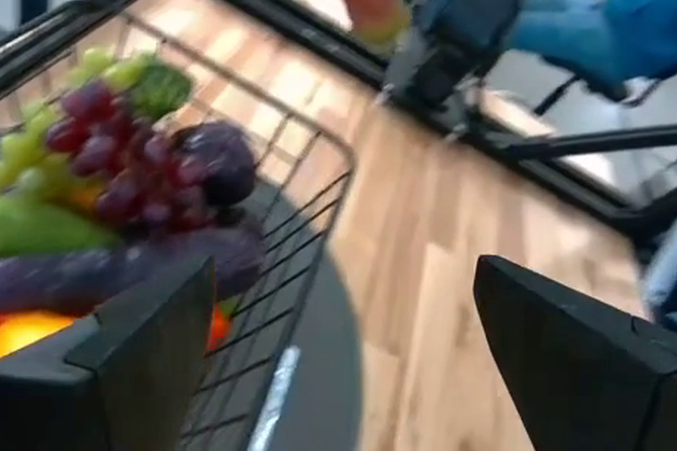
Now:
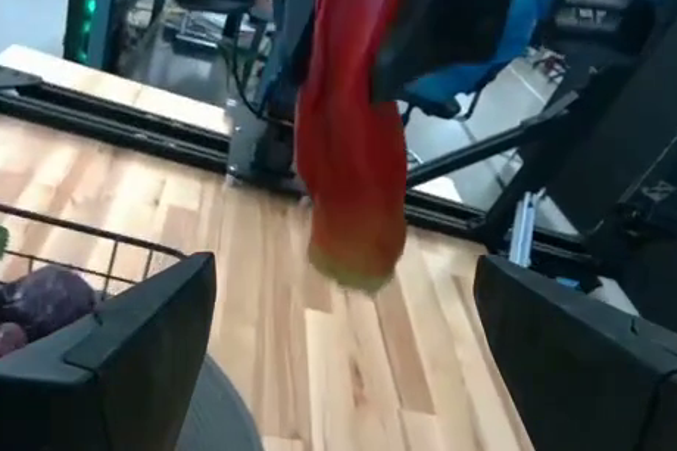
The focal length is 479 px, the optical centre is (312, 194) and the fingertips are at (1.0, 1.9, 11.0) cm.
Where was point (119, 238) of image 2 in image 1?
[294, 113]
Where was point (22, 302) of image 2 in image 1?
[199, 145]
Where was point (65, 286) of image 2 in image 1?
[235, 142]
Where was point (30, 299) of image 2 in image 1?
[206, 144]
